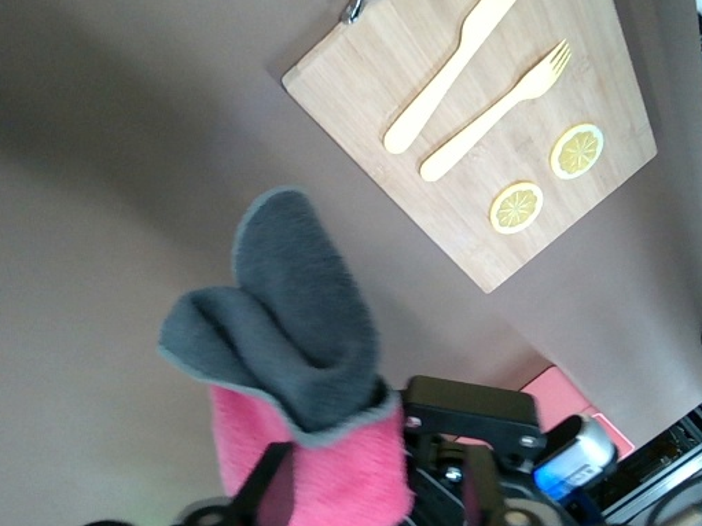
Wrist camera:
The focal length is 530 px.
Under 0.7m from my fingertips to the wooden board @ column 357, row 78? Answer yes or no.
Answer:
Yes
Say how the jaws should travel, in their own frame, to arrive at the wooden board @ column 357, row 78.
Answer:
0.030m left, 0.182m up, 0.243m forward
